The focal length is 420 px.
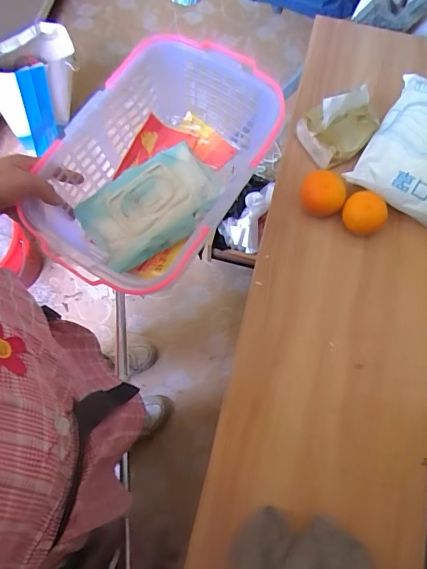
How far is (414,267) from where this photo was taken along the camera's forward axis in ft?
2.173

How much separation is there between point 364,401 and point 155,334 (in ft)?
2.790

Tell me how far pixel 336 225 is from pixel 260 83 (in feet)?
0.852

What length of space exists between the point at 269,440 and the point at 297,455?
47 mm

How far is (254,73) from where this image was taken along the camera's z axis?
522 millimetres

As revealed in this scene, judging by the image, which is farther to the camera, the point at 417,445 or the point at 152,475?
the point at 152,475

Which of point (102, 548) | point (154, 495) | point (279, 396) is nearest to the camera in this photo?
point (279, 396)

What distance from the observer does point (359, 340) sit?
0.640m

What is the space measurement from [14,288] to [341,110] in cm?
55.0

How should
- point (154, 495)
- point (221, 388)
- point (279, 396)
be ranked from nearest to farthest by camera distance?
point (279, 396), point (154, 495), point (221, 388)

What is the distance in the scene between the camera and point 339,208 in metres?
0.664

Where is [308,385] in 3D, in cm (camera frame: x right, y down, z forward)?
(14.7, 15.6, 64.5)

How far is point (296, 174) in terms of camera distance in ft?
2.401

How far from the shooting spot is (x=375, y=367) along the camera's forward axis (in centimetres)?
62.6

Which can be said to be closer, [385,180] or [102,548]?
[385,180]

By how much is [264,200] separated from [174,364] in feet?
1.943

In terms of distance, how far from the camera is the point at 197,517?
61.0cm

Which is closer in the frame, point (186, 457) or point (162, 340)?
point (186, 457)

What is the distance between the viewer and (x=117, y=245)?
0.539 metres

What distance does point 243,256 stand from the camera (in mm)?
1233

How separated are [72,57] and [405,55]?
0.901 meters

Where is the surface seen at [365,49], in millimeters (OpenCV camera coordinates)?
(301, -465, 824)

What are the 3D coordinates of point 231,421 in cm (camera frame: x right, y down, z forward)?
(2.8, 21.7, 65.8)
